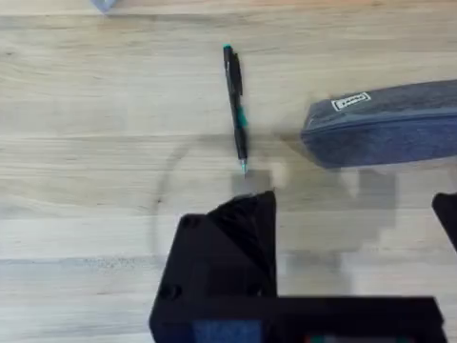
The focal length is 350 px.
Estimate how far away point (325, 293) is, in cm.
40.9
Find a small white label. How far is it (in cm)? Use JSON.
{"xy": [340, 104], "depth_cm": 35.0}
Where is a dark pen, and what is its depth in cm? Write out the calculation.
Position in the image: (232, 61)
Endpoints: (229, 44), (247, 171)
Apparent size = √((247 - 229)² + (171 - 44)²) = 128 px
Physical size ≈ 14.3 cm
Depth = focal length · physical size / apparent size = 350 · 14.3 / 128 = 39.1 cm
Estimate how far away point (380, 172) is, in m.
0.407
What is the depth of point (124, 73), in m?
0.394
